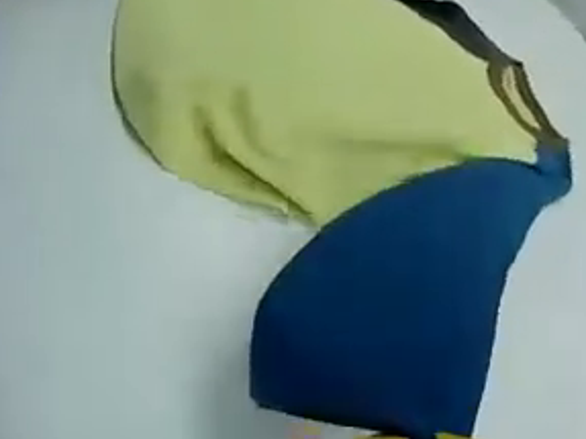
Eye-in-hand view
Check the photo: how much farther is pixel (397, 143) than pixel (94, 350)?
13.9 cm
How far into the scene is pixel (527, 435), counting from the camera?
21.5 cm
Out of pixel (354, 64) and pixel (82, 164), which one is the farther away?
pixel (354, 64)
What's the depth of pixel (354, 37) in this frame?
37.2 cm
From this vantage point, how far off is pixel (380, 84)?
34.5 cm
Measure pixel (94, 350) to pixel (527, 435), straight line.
25.0 cm
